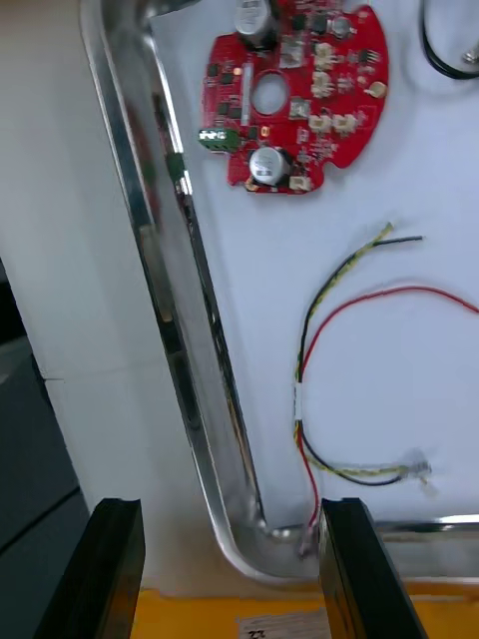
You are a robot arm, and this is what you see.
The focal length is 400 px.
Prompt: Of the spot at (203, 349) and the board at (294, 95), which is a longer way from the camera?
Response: the spot at (203, 349)

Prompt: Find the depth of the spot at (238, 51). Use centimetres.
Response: 18.6 centimetres

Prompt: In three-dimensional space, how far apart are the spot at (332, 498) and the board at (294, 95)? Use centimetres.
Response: 22.1 centimetres

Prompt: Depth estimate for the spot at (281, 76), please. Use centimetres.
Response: 18.0 centimetres

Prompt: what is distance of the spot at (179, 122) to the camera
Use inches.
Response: 8.1 inches

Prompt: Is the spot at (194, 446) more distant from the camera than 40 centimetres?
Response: no

